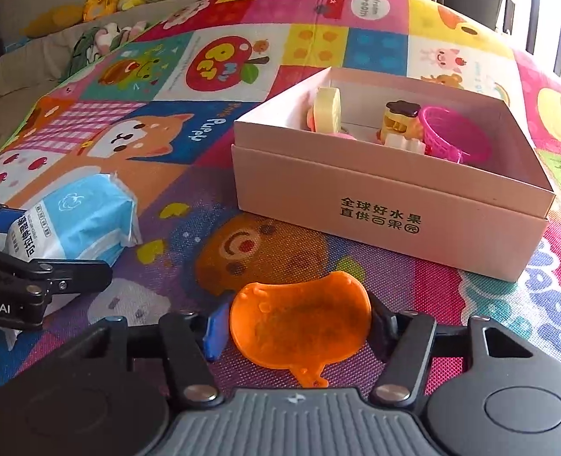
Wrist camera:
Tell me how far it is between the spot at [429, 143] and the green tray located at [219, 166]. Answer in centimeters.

The camera can't see the green tray from here.

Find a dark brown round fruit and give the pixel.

I don't see the dark brown round fruit anywhere in the frame.

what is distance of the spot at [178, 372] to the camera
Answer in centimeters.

6.4 centimetres

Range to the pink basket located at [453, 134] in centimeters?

27.8 centimetres

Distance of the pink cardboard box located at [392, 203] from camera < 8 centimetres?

No

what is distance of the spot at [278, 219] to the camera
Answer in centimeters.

22.5 centimetres

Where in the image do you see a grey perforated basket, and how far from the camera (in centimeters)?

I can't spot any grey perforated basket.

